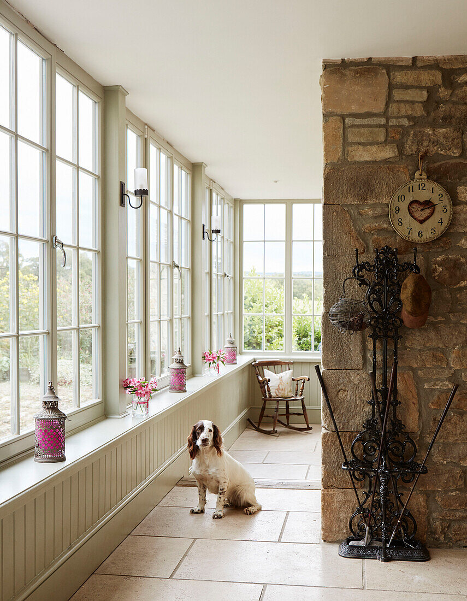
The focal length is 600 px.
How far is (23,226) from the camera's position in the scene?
282 centimetres

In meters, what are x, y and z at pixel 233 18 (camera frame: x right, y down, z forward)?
(0.00, -1.34, 2.84)

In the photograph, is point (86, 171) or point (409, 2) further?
point (86, 171)

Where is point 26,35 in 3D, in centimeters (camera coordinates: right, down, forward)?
(-98, -125, 284)

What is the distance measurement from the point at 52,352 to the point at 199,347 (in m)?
2.89

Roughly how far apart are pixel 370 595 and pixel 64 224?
7.88ft

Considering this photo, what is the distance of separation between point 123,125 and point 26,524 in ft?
8.11

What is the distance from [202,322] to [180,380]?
1.31 meters

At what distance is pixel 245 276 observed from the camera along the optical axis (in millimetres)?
8148

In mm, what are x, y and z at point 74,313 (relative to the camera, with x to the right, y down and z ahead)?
(-904, 76, 3391)

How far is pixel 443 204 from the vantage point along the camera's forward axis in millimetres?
3254

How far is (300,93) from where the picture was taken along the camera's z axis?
386 cm

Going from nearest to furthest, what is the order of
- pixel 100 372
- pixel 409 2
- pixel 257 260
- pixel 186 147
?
1. pixel 409 2
2. pixel 100 372
3. pixel 186 147
4. pixel 257 260

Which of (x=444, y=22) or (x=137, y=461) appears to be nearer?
(x=444, y=22)

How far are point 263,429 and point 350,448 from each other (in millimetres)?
4038

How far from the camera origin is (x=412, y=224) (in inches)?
129

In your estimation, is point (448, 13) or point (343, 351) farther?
point (343, 351)

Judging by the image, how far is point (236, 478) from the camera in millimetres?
3908

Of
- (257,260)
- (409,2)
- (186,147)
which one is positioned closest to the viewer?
(409,2)

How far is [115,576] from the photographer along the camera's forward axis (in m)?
2.95

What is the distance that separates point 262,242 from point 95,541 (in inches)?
219

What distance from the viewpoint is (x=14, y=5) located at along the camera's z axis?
270 centimetres

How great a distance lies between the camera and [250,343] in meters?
8.16
